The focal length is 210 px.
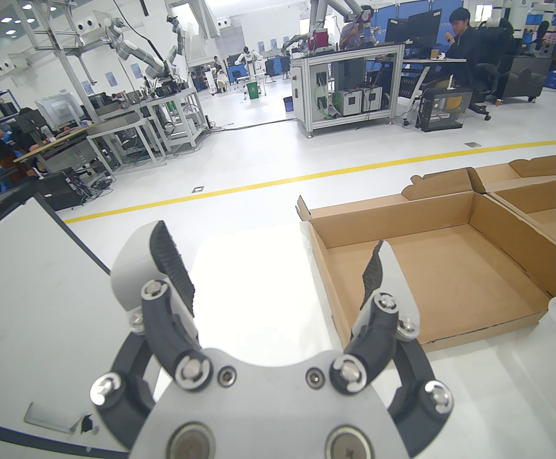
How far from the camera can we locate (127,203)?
2.299 meters

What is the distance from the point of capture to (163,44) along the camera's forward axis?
476.1 centimetres

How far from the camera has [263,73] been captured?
6482 mm

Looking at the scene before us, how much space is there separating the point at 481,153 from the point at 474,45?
5.170 feet

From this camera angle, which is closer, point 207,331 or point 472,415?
point 472,415

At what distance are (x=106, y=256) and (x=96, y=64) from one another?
623.0 cm

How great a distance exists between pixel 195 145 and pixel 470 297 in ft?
12.312

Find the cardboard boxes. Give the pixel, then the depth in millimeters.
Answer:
(435, 269), 325 millimeters

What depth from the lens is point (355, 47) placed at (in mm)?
2552

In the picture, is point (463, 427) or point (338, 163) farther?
point (338, 163)

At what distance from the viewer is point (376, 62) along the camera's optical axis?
9.922 feet

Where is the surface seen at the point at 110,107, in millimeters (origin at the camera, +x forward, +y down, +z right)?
(3241, -2055, -2655)

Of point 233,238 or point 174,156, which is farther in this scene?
point 174,156

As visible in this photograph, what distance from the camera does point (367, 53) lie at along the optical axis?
2337 mm

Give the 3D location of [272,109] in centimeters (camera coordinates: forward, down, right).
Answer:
(458.5, -274.0, 2.8)

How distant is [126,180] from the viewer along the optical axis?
287.8cm

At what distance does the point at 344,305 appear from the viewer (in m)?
0.307

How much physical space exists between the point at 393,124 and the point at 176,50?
11.962 ft
